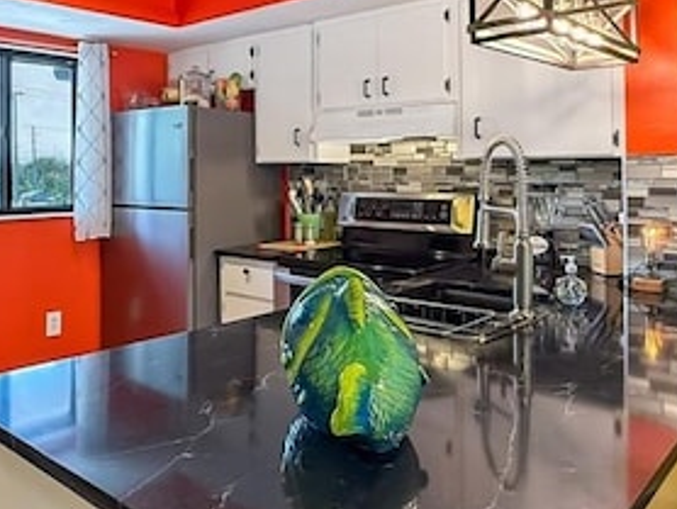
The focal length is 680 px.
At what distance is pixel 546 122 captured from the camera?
281cm

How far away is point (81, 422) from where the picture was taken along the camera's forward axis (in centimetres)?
116

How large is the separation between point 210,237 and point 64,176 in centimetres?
101

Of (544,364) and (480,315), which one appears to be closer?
(544,364)

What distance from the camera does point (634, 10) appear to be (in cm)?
202

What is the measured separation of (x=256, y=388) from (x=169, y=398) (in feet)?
0.59

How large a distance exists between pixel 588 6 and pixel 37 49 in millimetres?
2975

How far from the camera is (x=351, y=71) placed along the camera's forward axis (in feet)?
10.8

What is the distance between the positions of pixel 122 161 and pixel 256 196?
80cm

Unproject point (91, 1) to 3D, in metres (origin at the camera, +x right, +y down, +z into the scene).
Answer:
(-1.19, -1.21, 2.97)

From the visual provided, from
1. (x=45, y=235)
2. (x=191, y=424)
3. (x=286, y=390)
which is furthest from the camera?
(x=45, y=235)

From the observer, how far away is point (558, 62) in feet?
6.71

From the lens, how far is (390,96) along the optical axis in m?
3.17

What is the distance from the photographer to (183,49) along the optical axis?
397 cm

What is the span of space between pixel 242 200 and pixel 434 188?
1.02m

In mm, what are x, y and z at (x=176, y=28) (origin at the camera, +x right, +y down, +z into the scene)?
(-878, -1216, 3406)

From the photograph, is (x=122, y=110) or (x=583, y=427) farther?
(x=122, y=110)

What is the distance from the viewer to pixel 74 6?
2.90 meters

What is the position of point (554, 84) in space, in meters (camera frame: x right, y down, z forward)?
(0.82, -0.69, 2.78)

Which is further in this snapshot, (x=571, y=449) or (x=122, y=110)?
(x=122, y=110)

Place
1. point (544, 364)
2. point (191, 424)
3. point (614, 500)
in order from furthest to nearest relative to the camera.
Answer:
point (544, 364), point (191, 424), point (614, 500)

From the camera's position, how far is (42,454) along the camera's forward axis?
1031mm

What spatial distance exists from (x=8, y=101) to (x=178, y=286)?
1405mm
